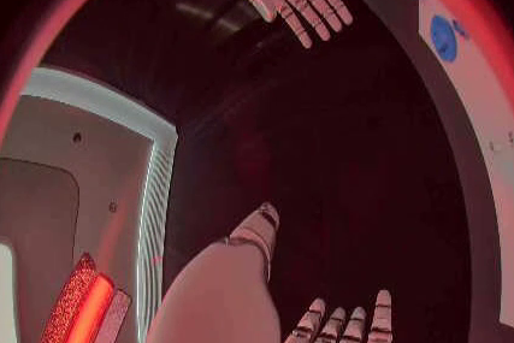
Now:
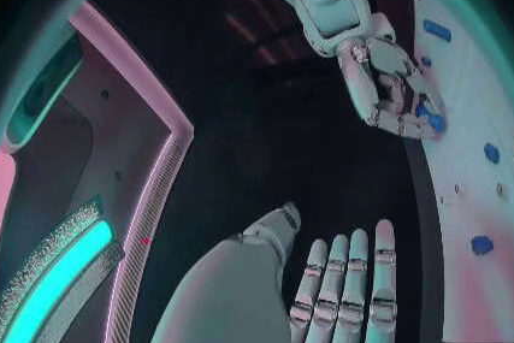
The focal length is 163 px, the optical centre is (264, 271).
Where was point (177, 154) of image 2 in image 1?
[165, 163]
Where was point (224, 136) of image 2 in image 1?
[207, 124]
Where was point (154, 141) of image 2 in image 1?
[138, 158]
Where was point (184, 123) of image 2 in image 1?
[164, 126]
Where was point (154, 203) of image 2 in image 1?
[155, 219]
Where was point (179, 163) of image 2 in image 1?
[170, 168]
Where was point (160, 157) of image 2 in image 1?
[149, 171]
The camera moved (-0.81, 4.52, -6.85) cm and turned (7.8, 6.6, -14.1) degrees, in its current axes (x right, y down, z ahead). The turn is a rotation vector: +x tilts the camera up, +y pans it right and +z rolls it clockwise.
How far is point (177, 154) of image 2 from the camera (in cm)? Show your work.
Same point in image 1: (165, 163)
Lens distortion: too large to triangulate
Depth ≈ 139.4 cm
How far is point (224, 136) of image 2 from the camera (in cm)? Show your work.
Same point in image 1: (207, 124)
Lens distortion: too large to triangulate
Depth ≈ 119.0 cm
